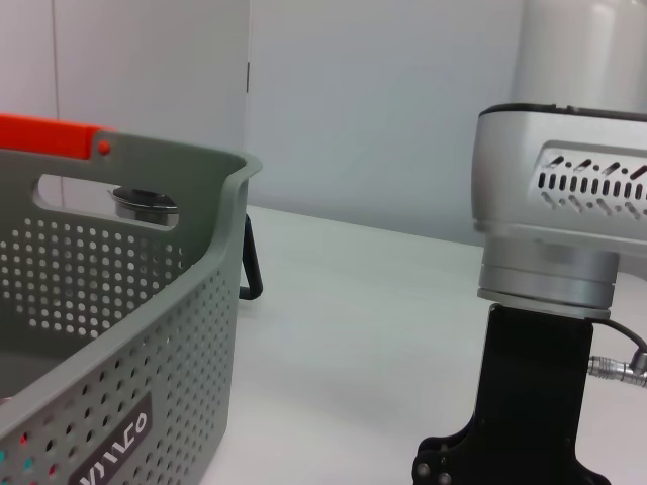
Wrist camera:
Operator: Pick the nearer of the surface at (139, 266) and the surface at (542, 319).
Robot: surface at (542, 319)
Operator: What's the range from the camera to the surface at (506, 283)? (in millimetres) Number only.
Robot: 280
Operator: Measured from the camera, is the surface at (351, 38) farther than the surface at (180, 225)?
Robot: Yep.
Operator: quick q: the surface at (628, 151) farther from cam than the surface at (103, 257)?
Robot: Nope.
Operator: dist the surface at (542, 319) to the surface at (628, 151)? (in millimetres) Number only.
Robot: 80
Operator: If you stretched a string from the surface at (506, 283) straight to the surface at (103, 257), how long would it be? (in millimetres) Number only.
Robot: 287
